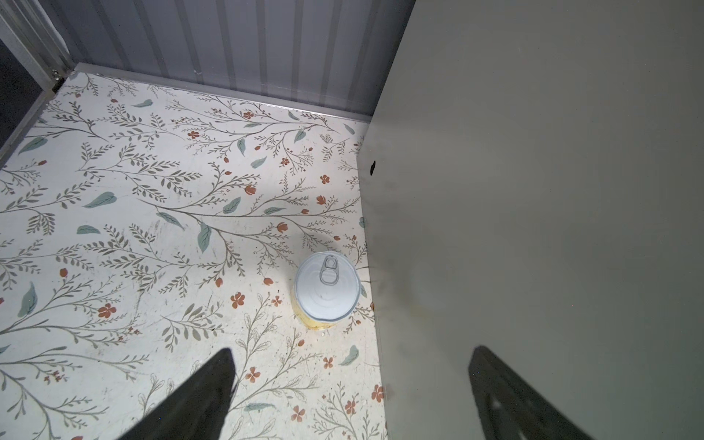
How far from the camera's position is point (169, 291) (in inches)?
11.23

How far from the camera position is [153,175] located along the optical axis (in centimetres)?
34.2

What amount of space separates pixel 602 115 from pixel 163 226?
16.02 inches

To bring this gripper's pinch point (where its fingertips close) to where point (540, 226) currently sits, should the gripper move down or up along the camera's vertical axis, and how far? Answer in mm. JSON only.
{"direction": "up", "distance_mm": 48}

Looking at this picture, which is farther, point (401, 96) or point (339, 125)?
point (339, 125)

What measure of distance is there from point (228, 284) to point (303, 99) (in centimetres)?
37.1

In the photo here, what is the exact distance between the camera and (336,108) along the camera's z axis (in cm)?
53.1

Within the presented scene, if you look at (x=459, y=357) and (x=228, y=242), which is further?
(x=228, y=242)

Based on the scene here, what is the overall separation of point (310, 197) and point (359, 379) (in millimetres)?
244

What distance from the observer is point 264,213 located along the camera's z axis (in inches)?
14.11

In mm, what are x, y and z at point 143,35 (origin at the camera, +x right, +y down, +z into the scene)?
(-335, -277, 394)

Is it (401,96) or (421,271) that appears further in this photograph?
(401,96)

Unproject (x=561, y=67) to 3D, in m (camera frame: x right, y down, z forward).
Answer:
(0.097, -0.066, 0.114)

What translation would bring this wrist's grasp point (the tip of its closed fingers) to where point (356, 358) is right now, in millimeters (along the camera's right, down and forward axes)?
(6, 108, 209)

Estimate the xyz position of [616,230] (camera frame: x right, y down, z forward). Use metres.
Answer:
(0.100, 0.003, 0.093)

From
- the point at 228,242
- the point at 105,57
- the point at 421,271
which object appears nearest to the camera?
the point at 421,271

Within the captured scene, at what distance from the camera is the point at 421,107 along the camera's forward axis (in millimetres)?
235

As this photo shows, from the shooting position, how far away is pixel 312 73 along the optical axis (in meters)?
0.46

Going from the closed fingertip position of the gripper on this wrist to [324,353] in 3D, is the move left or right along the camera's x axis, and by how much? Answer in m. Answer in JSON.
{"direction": "left", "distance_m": 0.033}

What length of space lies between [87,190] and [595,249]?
1.587 ft

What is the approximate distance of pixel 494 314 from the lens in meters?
0.15

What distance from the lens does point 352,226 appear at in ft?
1.27

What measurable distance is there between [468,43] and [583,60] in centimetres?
9.0

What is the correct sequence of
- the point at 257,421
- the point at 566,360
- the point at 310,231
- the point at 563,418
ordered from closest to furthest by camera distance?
1. the point at 563,418
2. the point at 566,360
3. the point at 257,421
4. the point at 310,231

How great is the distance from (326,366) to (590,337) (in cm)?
25.8

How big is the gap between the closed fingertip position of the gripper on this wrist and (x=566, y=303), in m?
0.10

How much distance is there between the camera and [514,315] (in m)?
0.13
